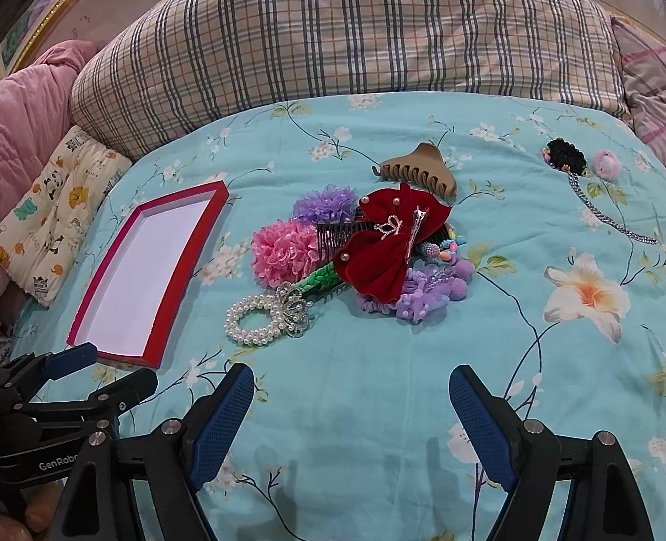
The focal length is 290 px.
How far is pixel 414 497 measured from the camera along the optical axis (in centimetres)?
13.1

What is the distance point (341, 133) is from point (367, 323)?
328 millimetres

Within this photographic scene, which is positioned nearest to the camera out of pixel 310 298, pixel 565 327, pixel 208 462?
pixel 208 462

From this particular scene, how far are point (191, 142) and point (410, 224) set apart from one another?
20.44 inches

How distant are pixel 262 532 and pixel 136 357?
20.3 cm

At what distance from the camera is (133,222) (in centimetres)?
43.5

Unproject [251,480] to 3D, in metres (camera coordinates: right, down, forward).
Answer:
(-0.064, 0.154, 0.169)

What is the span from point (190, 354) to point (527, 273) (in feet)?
1.069

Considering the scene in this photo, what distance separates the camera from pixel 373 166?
360 millimetres

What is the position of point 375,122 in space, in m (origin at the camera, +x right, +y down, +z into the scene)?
(0.065, -0.240, 0.423)

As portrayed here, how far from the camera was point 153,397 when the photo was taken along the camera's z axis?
0.748 feet

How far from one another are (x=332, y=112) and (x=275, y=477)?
517mm

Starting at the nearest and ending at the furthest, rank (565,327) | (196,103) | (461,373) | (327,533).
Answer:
1. (461,373)
2. (327,533)
3. (565,327)
4. (196,103)

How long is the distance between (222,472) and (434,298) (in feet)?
0.714

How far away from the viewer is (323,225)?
0.995 ft

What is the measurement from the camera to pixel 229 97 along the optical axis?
50.4 centimetres

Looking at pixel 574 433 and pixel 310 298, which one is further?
pixel 310 298

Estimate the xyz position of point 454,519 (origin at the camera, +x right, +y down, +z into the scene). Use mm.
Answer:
(70, 145, 112)

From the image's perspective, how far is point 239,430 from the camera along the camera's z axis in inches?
7.78

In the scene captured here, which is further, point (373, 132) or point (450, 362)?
point (373, 132)

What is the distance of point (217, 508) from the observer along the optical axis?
0.156m

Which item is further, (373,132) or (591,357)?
(373,132)

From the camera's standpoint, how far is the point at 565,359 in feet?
0.473
